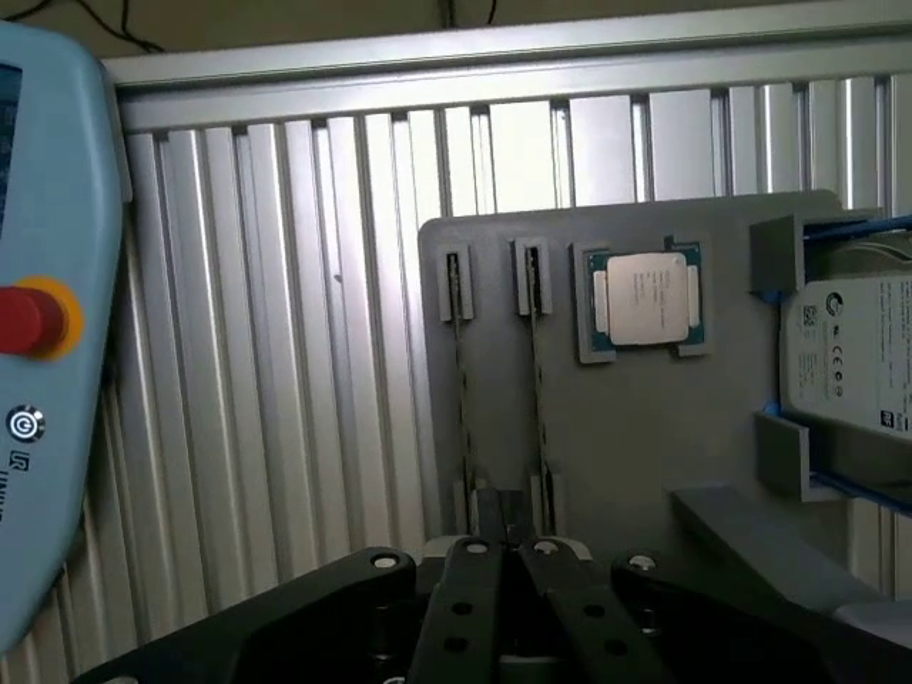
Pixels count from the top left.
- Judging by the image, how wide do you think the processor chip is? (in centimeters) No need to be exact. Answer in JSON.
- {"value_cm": 4}
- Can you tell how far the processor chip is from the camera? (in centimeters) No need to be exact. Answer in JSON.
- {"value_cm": 26}
